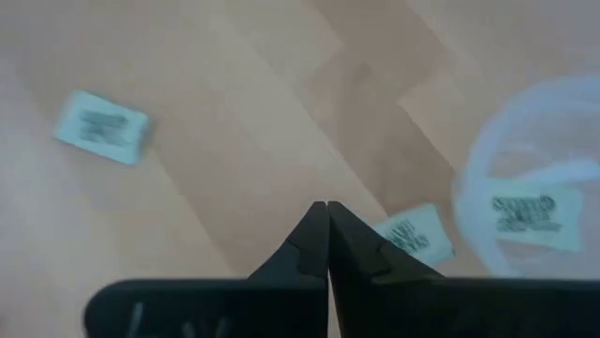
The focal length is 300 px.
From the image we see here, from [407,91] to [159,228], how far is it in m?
0.173

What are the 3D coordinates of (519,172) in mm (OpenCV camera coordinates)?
(126, 1, 171)

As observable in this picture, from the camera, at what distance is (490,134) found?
178 millimetres

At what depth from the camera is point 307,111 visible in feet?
0.616

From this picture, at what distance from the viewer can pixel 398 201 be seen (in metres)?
0.176

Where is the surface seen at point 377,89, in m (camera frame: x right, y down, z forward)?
(0.048, -0.050, 0.186)

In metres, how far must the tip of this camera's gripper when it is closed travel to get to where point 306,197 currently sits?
0.071

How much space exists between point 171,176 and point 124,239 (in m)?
0.048

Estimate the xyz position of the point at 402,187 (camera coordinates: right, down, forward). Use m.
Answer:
(0.060, 0.010, 0.177)

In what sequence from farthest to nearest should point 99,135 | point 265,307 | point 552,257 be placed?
point 99,135 > point 552,257 > point 265,307

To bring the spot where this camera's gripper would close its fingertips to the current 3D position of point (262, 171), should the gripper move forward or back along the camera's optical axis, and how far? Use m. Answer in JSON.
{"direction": "forward", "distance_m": 0.075}

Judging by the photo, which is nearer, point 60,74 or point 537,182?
point 537,182

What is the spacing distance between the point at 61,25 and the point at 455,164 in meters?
0.277

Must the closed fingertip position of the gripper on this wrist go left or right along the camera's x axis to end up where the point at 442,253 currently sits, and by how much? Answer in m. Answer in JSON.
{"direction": "right", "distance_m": 0.070}

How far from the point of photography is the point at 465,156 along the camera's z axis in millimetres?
177

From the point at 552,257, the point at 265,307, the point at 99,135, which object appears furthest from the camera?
the point at 99,135

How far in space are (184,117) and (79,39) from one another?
97 millimetres

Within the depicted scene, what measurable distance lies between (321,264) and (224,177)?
133 mm

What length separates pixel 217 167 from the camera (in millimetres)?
186

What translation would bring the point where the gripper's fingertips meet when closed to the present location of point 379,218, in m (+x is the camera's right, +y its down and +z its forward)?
(0.036, 0.009, 0.066)

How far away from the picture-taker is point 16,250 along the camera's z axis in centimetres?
18.8

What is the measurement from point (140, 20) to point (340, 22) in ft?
0.446

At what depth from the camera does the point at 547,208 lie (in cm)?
16.6

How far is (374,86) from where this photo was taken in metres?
0.187

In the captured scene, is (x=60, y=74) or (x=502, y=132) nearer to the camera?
(x=502, y=132)

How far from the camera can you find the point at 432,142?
0.180m
